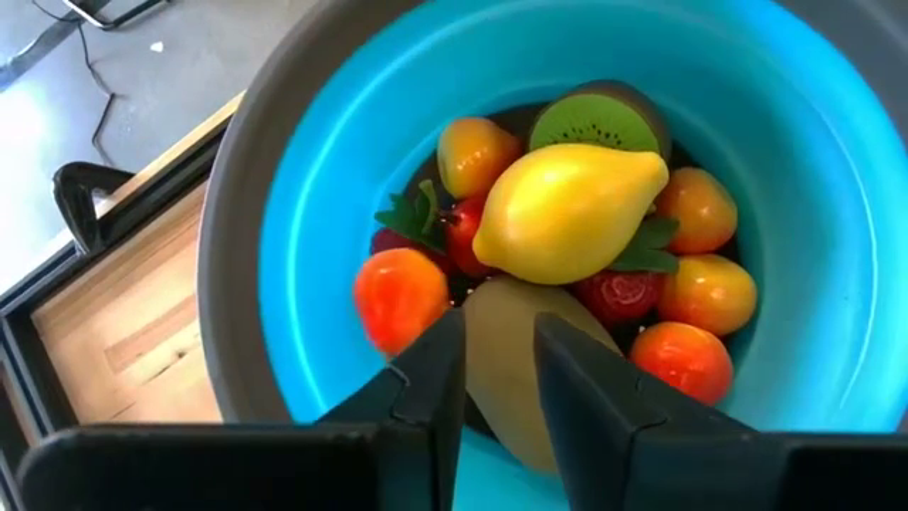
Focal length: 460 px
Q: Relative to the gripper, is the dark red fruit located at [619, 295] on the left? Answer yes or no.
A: no
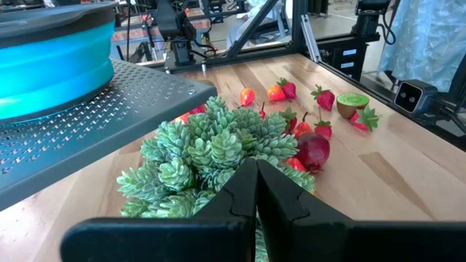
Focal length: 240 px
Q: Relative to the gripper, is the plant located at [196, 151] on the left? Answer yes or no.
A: yes
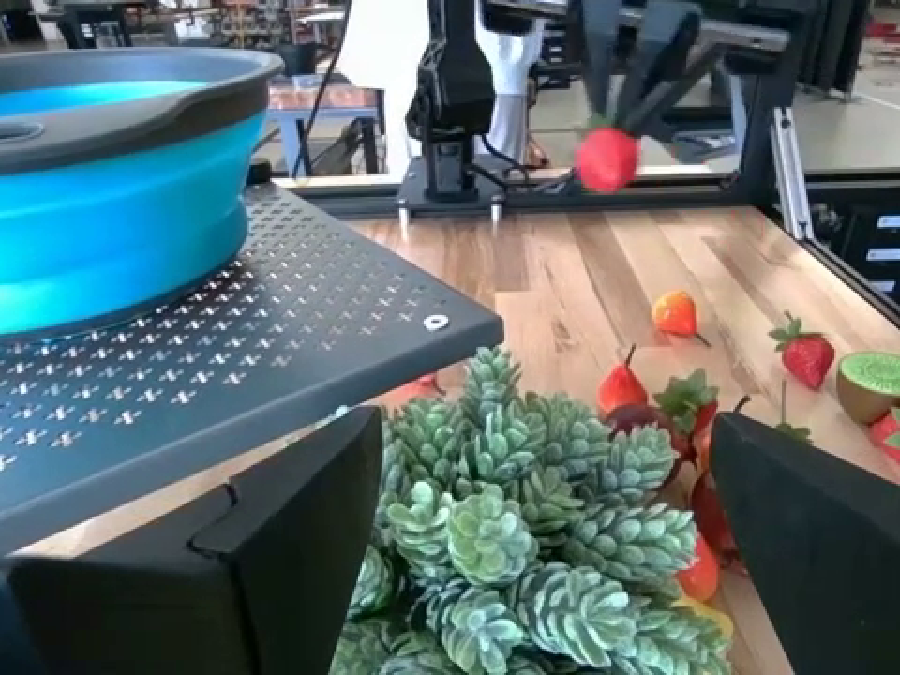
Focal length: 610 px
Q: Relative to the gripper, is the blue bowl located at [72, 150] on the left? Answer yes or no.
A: yes
